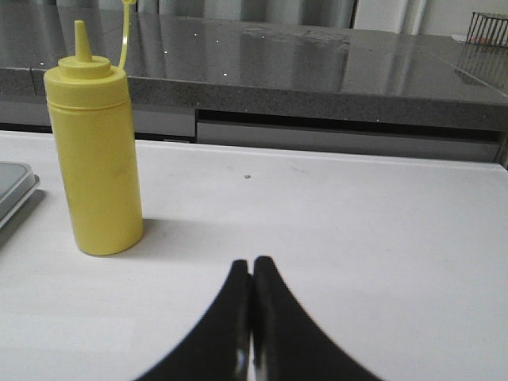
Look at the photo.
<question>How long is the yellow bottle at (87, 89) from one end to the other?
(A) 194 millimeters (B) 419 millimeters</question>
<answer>A</answer>
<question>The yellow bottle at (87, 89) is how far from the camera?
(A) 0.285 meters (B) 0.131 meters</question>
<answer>A</answer>
